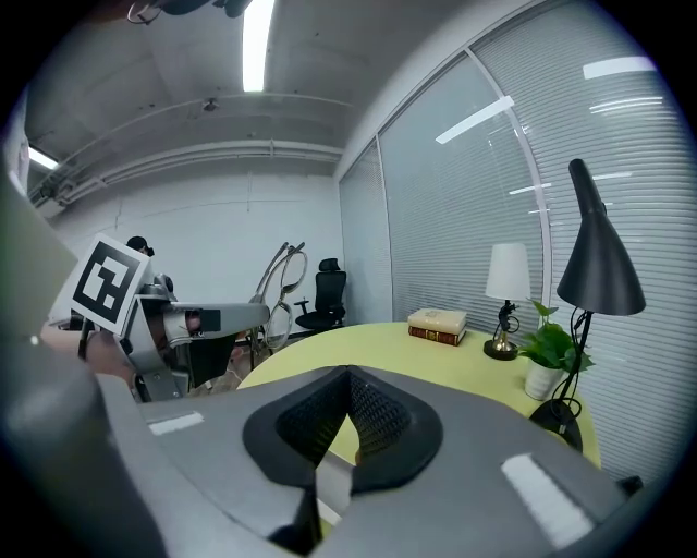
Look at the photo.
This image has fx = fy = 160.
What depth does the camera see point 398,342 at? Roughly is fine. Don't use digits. sixty-five centimetres
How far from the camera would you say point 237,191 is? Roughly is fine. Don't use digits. one hundred ninety-seven centimetres
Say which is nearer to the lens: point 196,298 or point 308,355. point 308,355
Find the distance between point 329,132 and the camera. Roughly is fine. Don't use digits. two hundred sixteen centimetres
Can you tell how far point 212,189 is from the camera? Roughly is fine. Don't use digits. one hundred eighty-four centimetres
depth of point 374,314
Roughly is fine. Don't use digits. one hundred seventy-five centimetres
